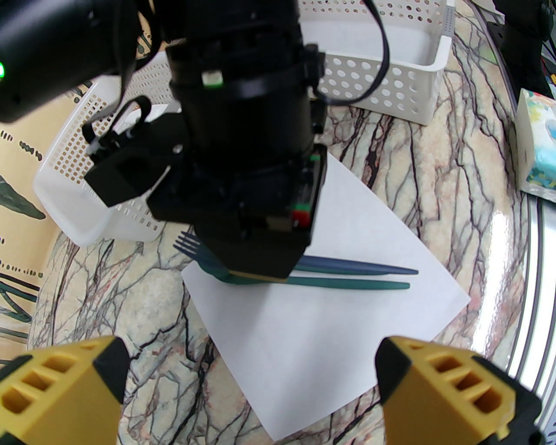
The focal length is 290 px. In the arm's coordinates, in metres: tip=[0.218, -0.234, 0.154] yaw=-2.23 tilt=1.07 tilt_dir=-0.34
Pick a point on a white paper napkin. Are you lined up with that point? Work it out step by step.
White paper napkin: at (298, 348)
Where the gripper would land if lowered vertically: (329, 349)
Error right in the picture ~ -0.027 m
Error up in the picture ~ 0.003 m
Picture right, in the arm's axes = (cos(yaw), sin(yaw)) = (cos(-2.23), sin(-2.23)) = (-0.612, -0.790)
Picture up, in the arm's axes = (-sin(yaw), cos(yaw)) = (0.790, -0.612)
Move = error right * picture right + error up * picture up = -0.027 * (-0.612, -0.790) + 0.003 * (0.790, -0.612) = (0.019, 0.019) m
Target = tip + move = (0.218, -0.234) + (0.019, 0.019) = (0.237, -0.215) m
Length of the move = sqrt(0.019**2 + 0.019**2) = 0.027 m
Lined up (within 0.02 m)? 0.027 >= 0.02, so no
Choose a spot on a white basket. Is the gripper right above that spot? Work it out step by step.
White basket: at (419, 27)
Where the gripper would land if lowered vertically: (329, 349)
Error right in the picture ~ 0.214 m
Error up in the picture ~ 0.359 m
Picture right, in the arm's axes = (cos(yaw), sin(yaw)) = (cos(-2.23), sin(-2.23)) = (-0.612, -0.790)
Picture up, in the arm's axes = (-sin(yaw), cos(yaw)) = (0.790, -0.612)
Move = error right * picture right + error up * picture up = 0.214 * (-0.612, -0.790) + 0.359 * (0.790, -0.612) = (0.153, -0.389) m
Target = tip + move = (0.218, -0.234) + (0.153, -0.389) = (0.371, -0.623) m
Length of the move = sqrt(0.153**2 + (-0.389)**2) = 0.418 m
Lined up (within 0.02 m)? 0.418 >= 0.02, so no
